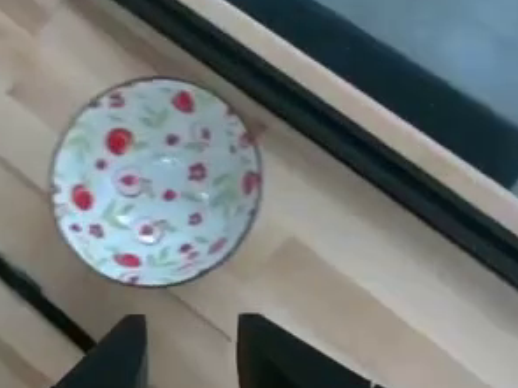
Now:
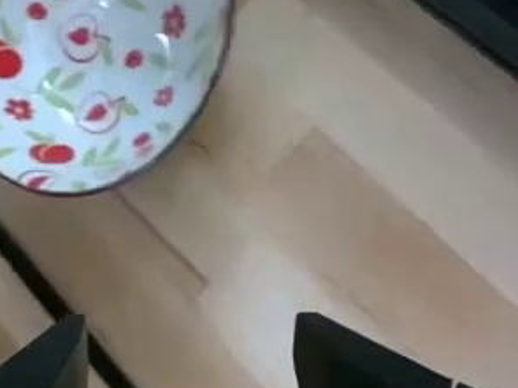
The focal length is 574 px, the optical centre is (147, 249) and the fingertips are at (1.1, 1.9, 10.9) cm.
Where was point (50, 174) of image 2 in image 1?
[138, 274]
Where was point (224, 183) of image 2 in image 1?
[232, 271]
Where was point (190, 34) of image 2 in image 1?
[210, 180]
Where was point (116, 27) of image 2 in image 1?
[155, 174]
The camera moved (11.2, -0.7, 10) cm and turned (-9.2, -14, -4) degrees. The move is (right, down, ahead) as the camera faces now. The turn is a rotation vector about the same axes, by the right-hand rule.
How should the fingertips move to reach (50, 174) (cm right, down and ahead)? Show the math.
Match in image 1: (138, 274)
Lens distortion: small
Corrected for the turn = (138, 274) rotated by (9.2, 14, 4) degrees = (283, 185)
Parallax in x = 283 − 50 = 233 px
Pixels from centre = 283 − 147 = 136 px
Depth = (focal length × move right − pixels from centre × move ahead) / parallax = (574 × 11.2 − 136 × 10) / 233 = (6428.8 − 1360) / 233 = 5068.8 / 233 = 21.8 cm
Right of the camera = (x − centre x) × depth / focal length = (50 − 147) × 21.8 / 574 = -3.7 cm
Down from the camera = (y − centre y) × depth / focal length = (174 − 249) × 21.8 / 574 = -2.8 cm
From the fingertips = (right, down, depth) − fingertips = (-3.7, -2.8, 21.8) − (1.1, 1.9, 10.9) = (-4.8, -4.7, 10.9) cm
If I closed now, would that point be between the fingertips? no
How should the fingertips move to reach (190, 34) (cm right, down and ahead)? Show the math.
Match in image 1: (210, 180)
Lens distortion: small
Corrected for the turn = (210, 180) rotated by (9.2, 14, 4) degrees = (373, 86)
Parallax in x = 373 − 190 = 183 px
Pixels from centre = 373 − 147 = 226 px
Depth = (focal length × move right − pixels from centre × move ahead) / parallax = (574 × 11.2 − 226 × 10) / 183 = (6428.8 − 2260) / 183 = 4168.8 / 183 = 22.8 cm
Right of the camera = (x − centre x) × depth / focal length = (190 − 147) × 22.8 / 574 = 1.7 cm
Down from the camera = (y − centre y) × depth / focal length = (34 − 249) × 22.8 / 574 = -8.5 cm
From the fingertips = (right, down, depth) − fingertips = (1.7, -8.5, 22.8) − (1.1, 1.9, 10.9) = (0.6, -10.4, 11.9) cm
If I closed now, would that point be between the fingertips? no
